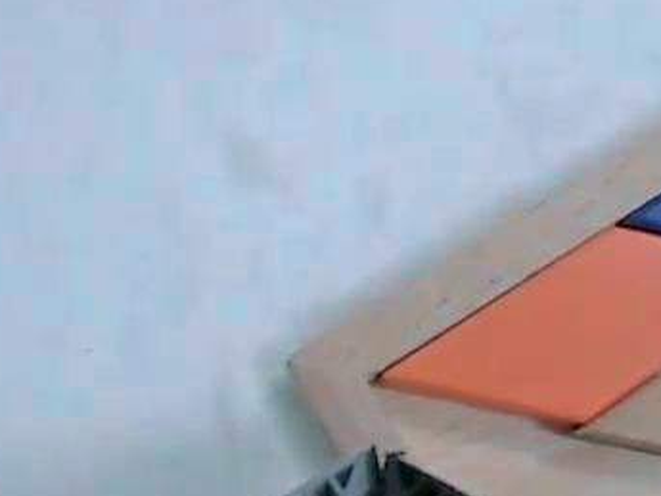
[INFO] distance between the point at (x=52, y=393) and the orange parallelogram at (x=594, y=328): 9.2 centimeters.
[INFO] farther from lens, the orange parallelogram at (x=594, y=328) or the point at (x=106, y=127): The point at (x=106, y=127).
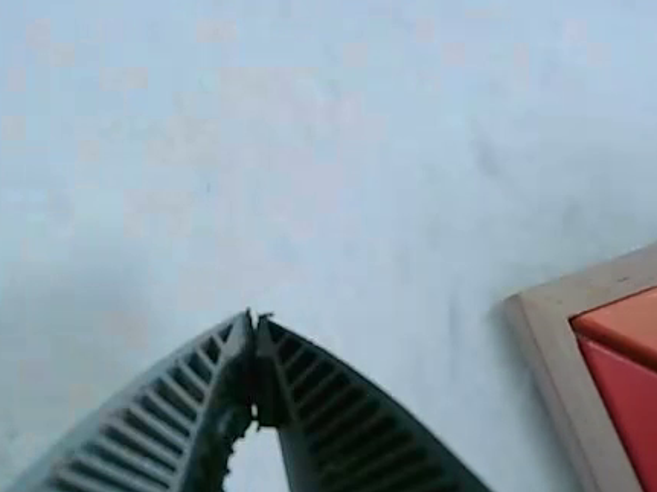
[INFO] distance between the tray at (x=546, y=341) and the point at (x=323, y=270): 5.6 centimeters.
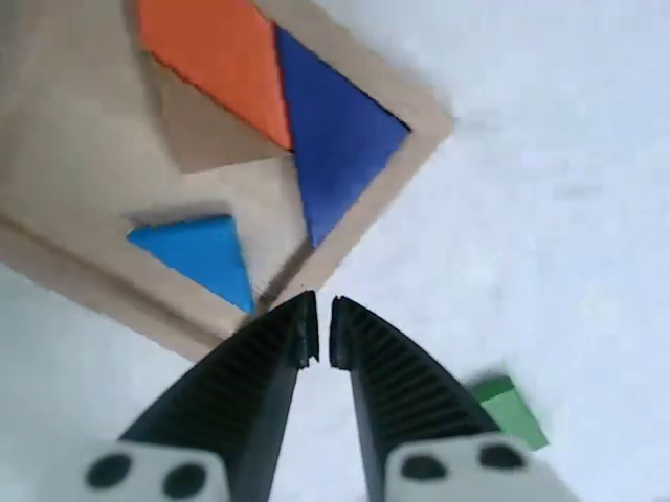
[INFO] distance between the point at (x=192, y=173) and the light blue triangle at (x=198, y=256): 2.8 centimeters.
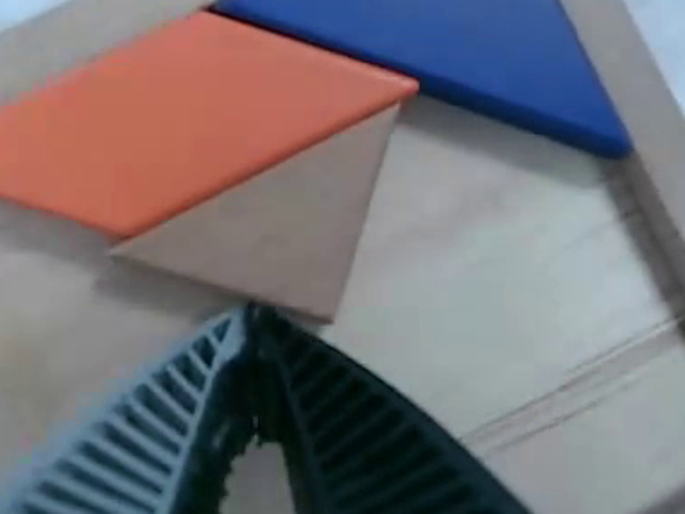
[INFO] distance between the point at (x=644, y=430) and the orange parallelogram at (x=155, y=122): 8.8 centimeters.
